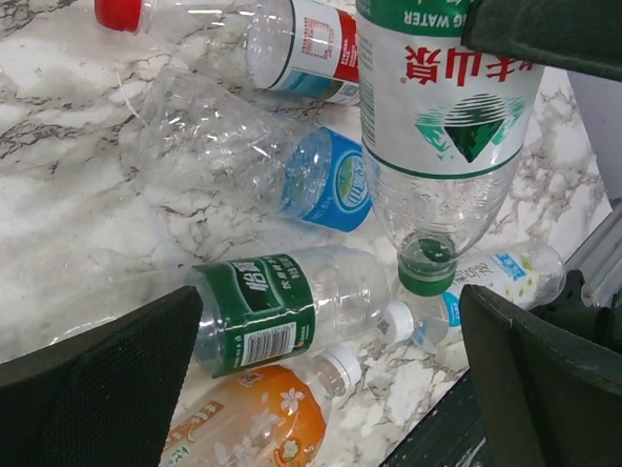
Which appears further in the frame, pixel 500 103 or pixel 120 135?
pixel 120 135

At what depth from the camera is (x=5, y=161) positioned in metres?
0.248

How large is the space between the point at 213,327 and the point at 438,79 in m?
0.161

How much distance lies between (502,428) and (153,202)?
23.6 centimetres

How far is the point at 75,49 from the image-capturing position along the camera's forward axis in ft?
0.892

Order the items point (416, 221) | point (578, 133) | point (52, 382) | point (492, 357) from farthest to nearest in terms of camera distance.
point (578, 133), point (416, 221), point (492, 357), point (52, 382)

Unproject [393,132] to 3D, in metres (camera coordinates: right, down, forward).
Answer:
(0.029, -0.035, 0.158)

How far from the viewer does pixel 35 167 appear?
25.4 cm

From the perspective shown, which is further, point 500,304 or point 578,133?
point 578,133

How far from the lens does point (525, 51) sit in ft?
0.404

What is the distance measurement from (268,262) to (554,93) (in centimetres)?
50.1

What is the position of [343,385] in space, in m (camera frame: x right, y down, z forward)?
(0.021, 0.096, 0.286)

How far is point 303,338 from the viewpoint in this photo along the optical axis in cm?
26.1

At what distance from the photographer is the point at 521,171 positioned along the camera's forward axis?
0.508 meters

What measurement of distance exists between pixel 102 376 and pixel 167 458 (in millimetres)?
155

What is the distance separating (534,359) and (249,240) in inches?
9.59

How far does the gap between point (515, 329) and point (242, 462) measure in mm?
179

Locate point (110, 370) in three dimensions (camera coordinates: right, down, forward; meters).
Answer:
(-0.042, 0.029, 0.100)

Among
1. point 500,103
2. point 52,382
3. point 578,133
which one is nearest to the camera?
point 52,382

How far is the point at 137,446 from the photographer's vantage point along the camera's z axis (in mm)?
111

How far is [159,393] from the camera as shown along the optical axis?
123 millimetres

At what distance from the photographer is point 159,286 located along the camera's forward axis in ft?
0.919

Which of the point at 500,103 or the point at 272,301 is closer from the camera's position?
the point at 500,103
